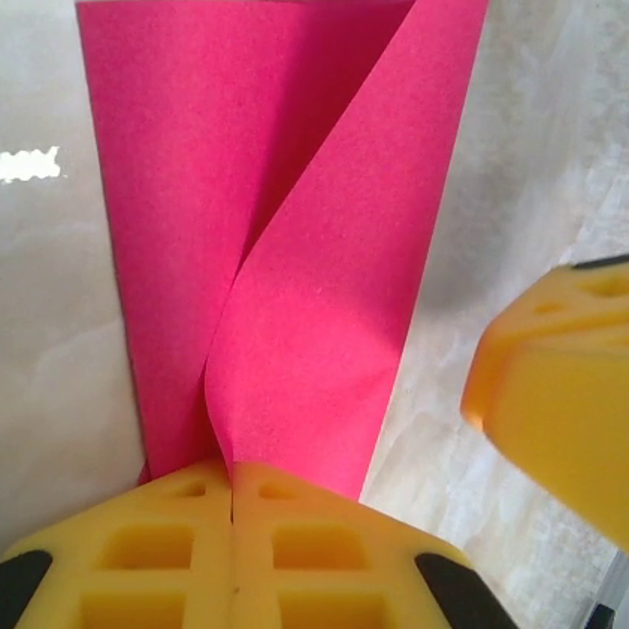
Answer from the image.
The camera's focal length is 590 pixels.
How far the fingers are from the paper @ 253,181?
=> About 0.049 metres from the paper @ 253,181.
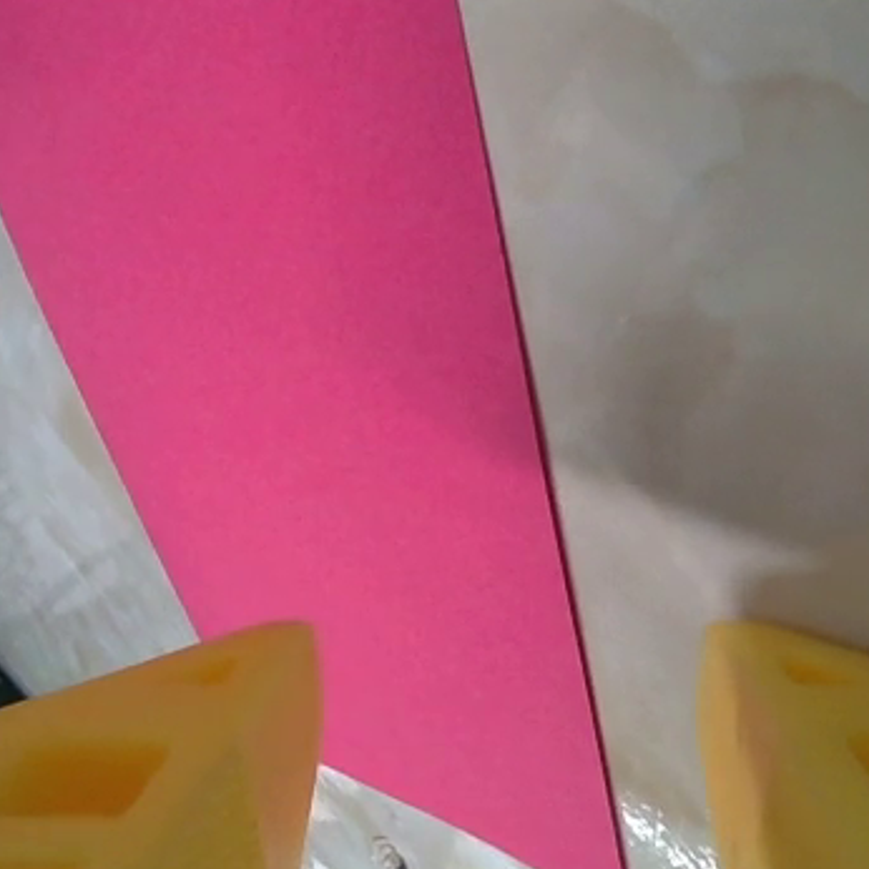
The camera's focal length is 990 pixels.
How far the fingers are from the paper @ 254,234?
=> About 0.064 metres from the paper @ 254,234.
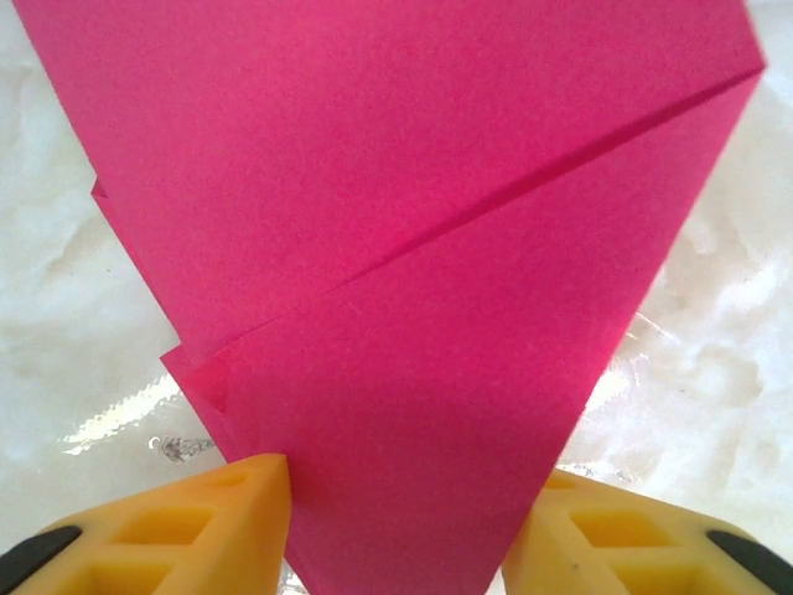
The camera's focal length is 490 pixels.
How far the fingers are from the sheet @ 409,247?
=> About 0.048 metres from the sheet @ 409,247.
